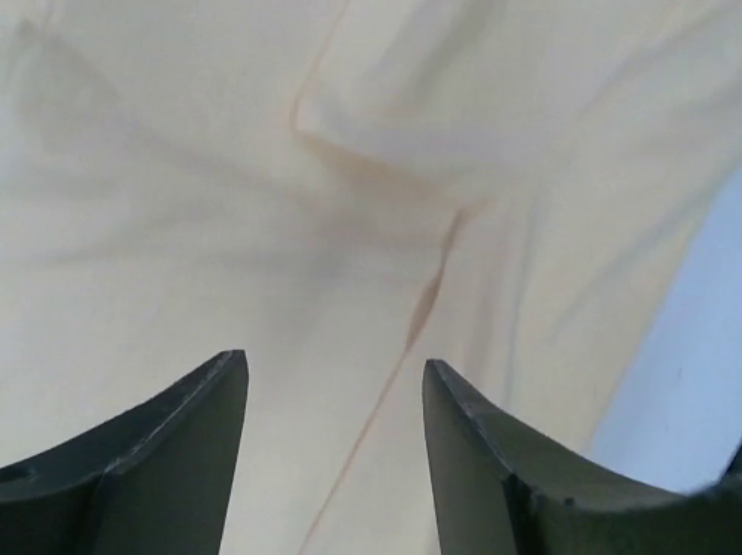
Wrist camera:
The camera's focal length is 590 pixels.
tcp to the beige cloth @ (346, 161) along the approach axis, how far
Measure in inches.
6.4 inches
